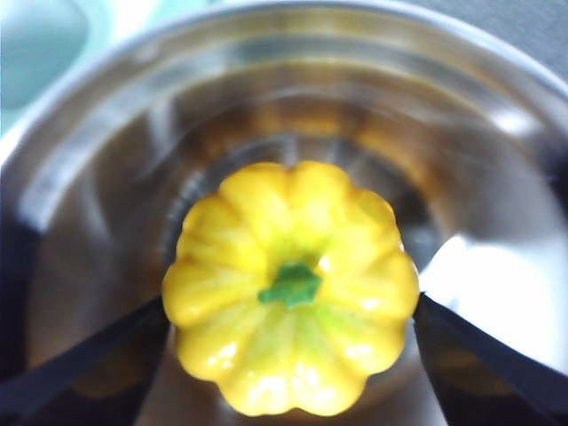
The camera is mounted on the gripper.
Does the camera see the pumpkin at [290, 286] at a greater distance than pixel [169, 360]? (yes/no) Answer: no
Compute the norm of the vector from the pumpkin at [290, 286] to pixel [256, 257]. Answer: 0.5 in
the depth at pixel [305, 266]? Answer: 3.9 in
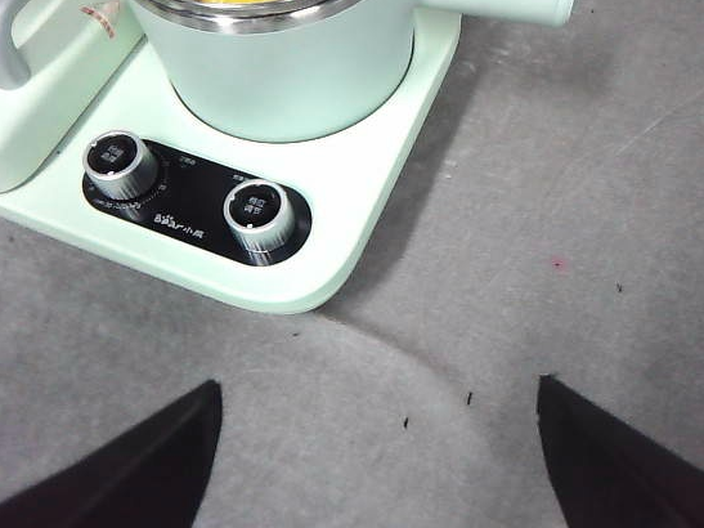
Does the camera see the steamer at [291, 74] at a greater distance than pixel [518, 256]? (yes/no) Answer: no
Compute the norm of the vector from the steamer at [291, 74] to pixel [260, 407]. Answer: 7.0 in
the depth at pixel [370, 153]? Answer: 12.9 in
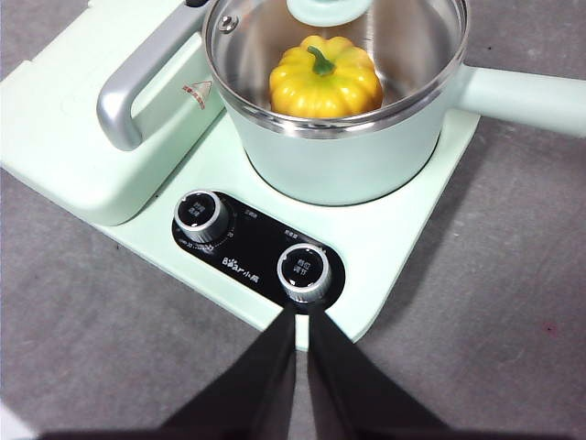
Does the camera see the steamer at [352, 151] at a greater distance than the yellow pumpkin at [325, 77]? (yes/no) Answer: no
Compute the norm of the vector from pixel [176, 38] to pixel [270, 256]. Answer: 6.5 in
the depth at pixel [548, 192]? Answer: 13.2 in
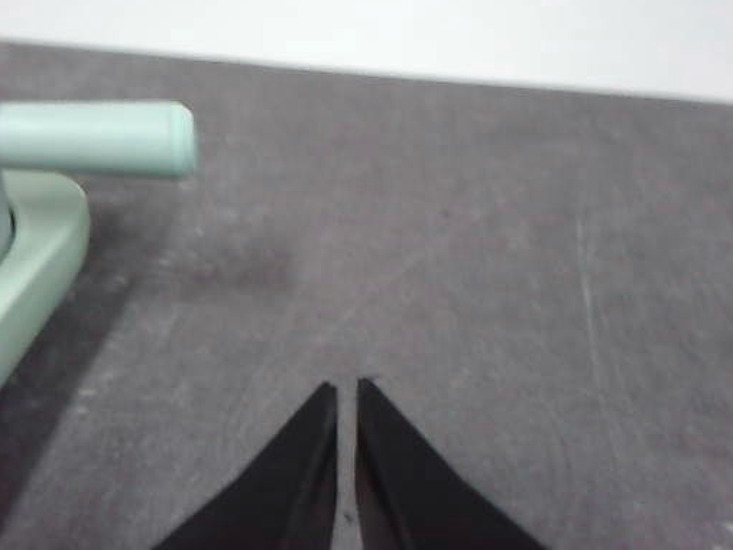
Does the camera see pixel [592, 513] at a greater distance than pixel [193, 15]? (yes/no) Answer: no
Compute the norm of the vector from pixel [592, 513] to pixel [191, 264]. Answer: 9.8 in
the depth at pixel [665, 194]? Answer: 20.5 in
